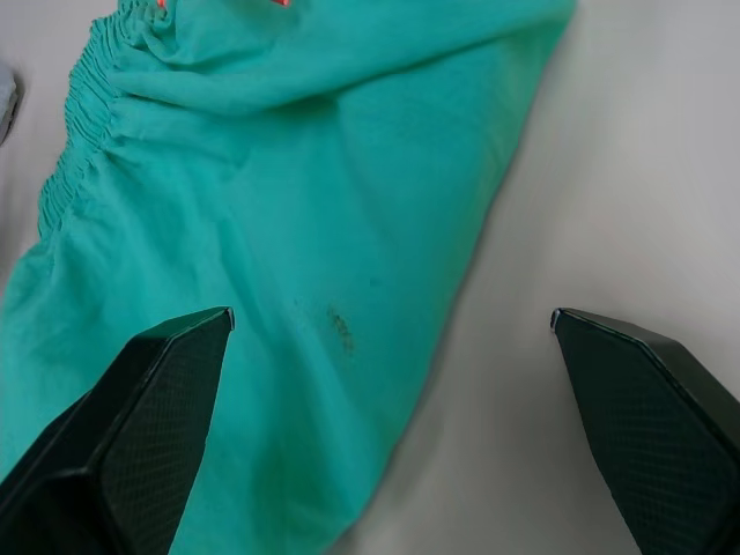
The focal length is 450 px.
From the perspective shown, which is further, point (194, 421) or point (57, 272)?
point (57, 272)

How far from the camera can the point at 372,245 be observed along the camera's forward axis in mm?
107

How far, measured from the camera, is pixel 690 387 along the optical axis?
63 millimetres

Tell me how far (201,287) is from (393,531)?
9.1 cm

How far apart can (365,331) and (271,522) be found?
0.053 metres

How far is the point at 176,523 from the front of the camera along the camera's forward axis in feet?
0.242

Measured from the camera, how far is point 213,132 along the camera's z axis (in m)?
0.152

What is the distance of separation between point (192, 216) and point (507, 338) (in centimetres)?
11.3

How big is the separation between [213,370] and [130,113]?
12.5 centimetres

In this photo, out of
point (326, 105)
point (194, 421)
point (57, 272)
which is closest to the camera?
point (194, 421)

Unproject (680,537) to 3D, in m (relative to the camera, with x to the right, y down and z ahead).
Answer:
(0.044, 0.038, 0.064)

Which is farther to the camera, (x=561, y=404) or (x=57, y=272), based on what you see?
(x=57, y=272)

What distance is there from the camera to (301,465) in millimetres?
109

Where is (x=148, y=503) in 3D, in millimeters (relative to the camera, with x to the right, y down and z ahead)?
(-32, 33, 64)

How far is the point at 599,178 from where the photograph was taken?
4.09 inches

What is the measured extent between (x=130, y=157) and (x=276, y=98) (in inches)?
3.10

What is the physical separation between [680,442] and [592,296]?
0.041 m

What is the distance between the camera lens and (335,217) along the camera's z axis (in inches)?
4.53

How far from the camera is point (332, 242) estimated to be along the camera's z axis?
11.5cm

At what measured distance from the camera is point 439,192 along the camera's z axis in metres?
0.102

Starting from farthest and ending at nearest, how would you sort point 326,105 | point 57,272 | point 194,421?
point 57,272, point 326,105, point 194,421

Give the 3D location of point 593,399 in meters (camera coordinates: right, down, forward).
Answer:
(0.042, 0.024, 0.085)
